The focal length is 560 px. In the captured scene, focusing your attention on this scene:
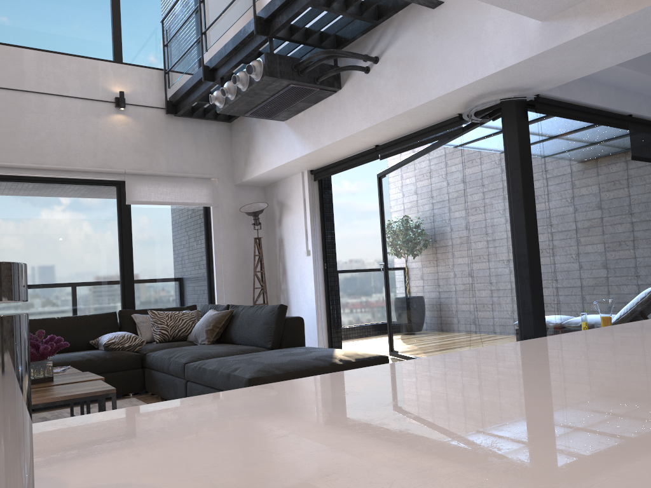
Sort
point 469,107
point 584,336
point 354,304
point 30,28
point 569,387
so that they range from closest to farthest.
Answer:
point 569,387
point 584,336
point 469,107
point 30,28
point 354,304

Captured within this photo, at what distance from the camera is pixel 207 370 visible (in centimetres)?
355

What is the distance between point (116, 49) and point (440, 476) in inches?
259

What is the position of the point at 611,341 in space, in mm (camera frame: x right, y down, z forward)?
(426, 132, 839)

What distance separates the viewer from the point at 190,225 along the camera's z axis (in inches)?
251

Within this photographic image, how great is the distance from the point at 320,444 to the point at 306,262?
569 centimetres

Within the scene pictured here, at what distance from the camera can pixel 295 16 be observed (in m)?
4.15

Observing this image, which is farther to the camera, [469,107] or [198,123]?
[198,123]

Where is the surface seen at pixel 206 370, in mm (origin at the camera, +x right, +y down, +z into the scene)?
(-748, 746, 3557)

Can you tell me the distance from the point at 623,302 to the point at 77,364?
172 inches

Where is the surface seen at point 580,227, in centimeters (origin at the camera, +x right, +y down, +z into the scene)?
(195, -19, 431)

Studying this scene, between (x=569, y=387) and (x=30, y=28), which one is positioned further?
(x=30, y=28)

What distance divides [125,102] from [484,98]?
3.87 metres

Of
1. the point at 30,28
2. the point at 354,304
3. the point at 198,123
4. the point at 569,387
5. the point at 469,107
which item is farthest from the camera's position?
the point at 354,304

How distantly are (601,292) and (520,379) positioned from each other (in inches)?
169

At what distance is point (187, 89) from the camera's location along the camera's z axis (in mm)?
5795

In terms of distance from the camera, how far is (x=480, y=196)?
4.44 meters

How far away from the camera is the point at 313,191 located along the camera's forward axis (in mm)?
6045

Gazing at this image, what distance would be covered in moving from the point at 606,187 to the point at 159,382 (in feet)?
12.7

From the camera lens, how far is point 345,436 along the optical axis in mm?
411

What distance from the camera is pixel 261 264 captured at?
652cm

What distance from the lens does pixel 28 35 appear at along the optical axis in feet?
18.3

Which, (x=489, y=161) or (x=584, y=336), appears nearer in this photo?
(x=584, y=336)
